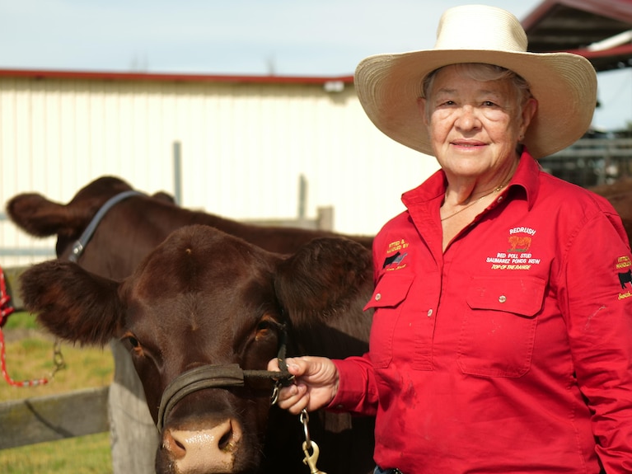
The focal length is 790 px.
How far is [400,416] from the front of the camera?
253cm

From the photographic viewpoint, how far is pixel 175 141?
1442 cm

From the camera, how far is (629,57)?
13931mm

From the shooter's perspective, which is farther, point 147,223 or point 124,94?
point 124,94

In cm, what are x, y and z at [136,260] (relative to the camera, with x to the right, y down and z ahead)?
(-115, 15, 505)

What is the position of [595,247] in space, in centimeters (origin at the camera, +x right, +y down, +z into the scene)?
(82, 3, 229)

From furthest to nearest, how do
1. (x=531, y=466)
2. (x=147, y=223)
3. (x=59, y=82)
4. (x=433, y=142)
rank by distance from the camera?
1. (x=59, y=82)
2. (x=147, y=223)
3. (x=433, y=142)
4. (x=531, y=466)

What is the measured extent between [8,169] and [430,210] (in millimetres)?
13080

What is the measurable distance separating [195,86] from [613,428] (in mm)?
13085

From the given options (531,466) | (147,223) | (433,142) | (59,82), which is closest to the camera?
(531,466)

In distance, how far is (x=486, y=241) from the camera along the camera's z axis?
2.47 meters

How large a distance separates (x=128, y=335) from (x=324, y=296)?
0.76 m

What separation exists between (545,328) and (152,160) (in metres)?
12.8

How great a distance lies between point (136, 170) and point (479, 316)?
12761mm

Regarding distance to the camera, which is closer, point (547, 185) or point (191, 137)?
point (547, 185)

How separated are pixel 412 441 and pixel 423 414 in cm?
10

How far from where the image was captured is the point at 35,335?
31.8 feet

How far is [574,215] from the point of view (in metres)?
2.37

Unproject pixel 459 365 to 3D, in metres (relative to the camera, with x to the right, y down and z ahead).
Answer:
(0.43, 0.39, 2.36)

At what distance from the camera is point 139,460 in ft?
14.0

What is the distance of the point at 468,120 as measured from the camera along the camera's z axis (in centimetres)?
260

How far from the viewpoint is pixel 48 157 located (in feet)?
46.9

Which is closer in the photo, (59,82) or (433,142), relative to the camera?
(433,142)
